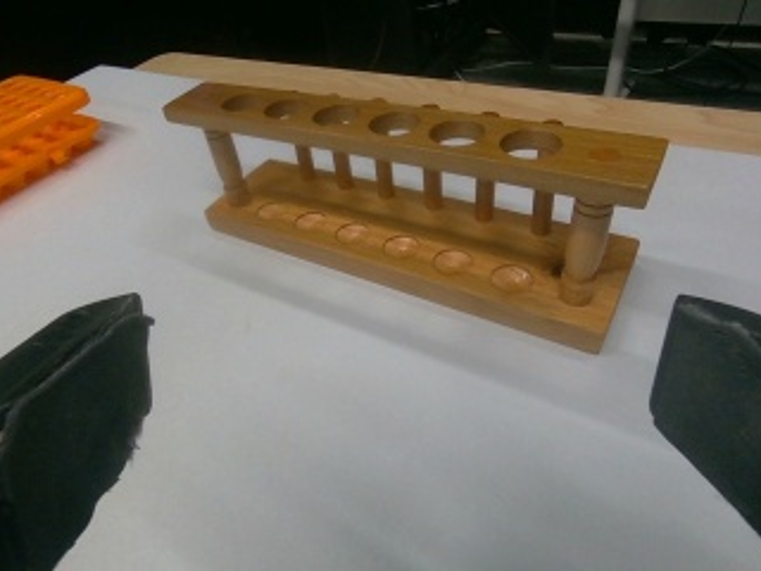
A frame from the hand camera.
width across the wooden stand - 9.0 centimeters
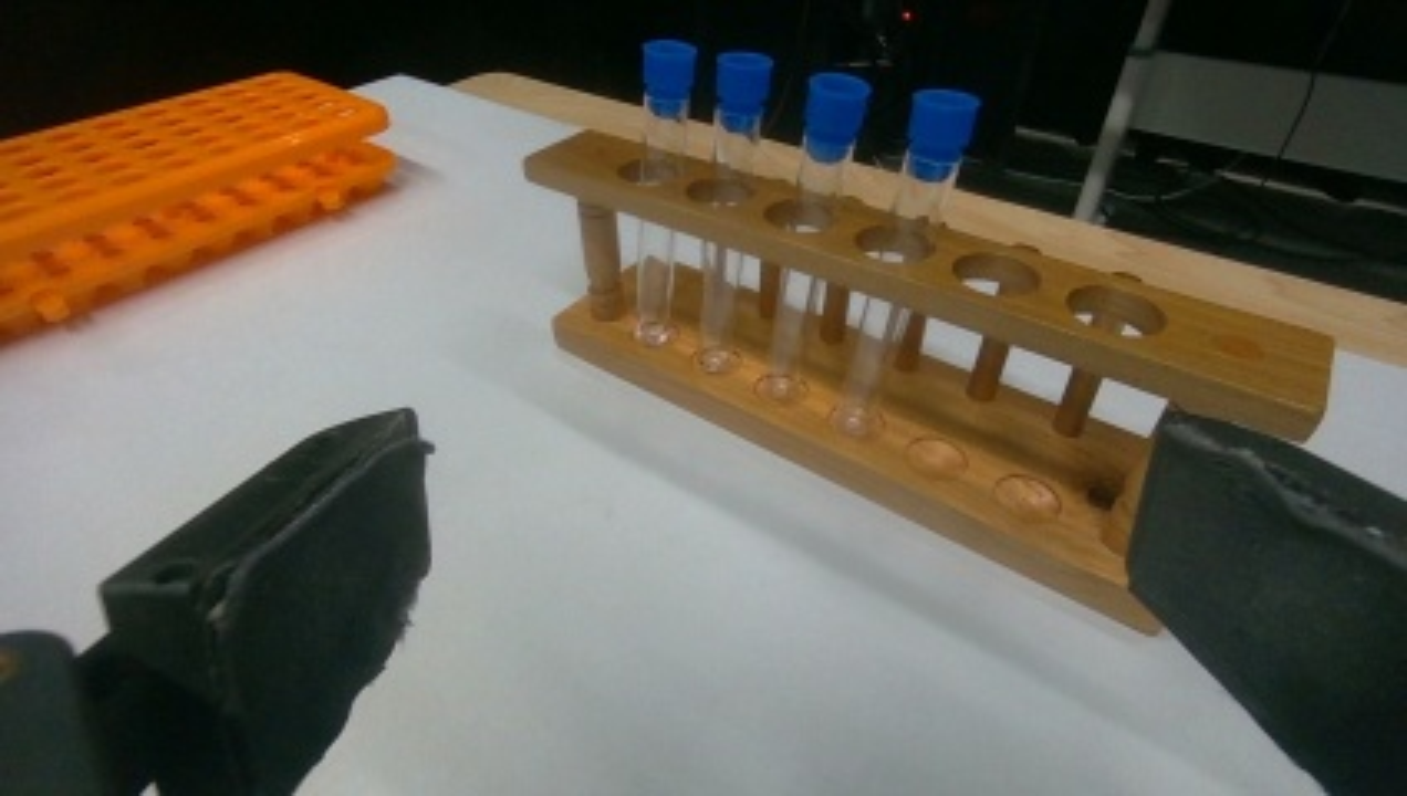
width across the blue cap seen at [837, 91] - 1.4 centimeters
